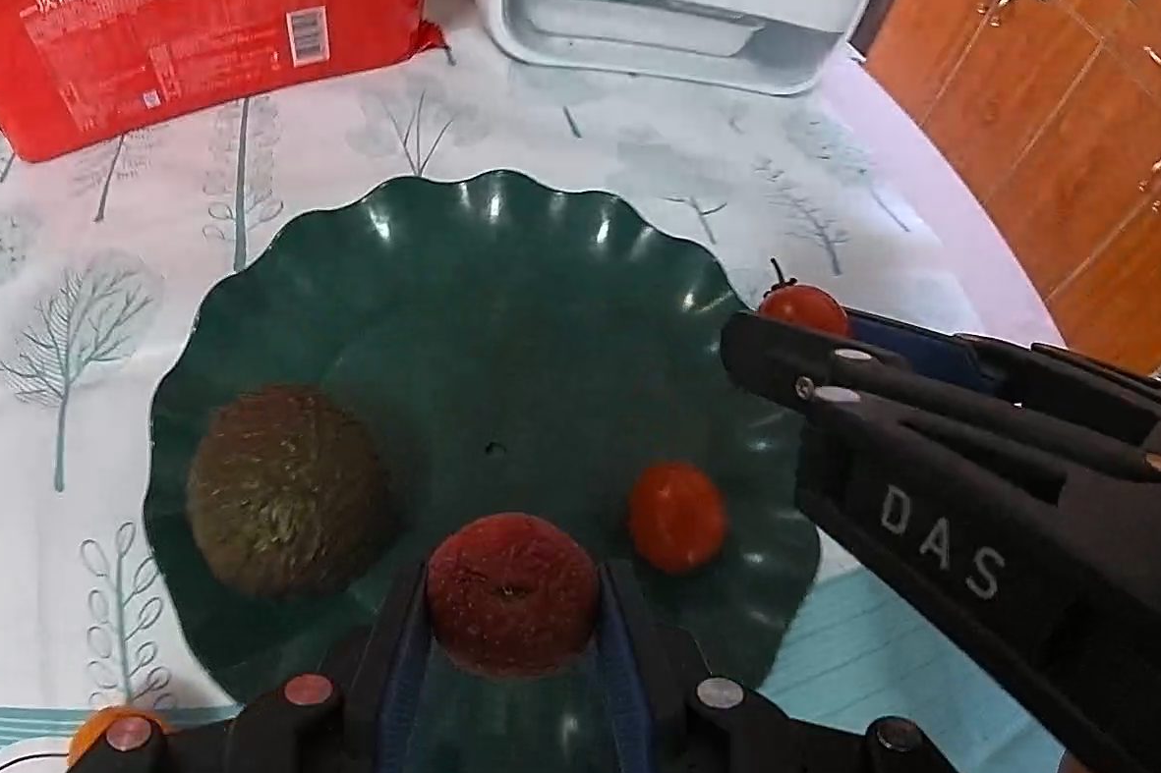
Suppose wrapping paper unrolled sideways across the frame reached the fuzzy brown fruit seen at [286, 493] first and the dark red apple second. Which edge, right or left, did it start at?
left
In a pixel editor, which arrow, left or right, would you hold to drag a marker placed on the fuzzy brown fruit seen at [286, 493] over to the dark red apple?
right
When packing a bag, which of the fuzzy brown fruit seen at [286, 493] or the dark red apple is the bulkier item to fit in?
the fuzzy brown fruit
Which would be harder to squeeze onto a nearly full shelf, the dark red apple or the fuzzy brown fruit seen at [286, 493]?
the fuzzy brown fruit
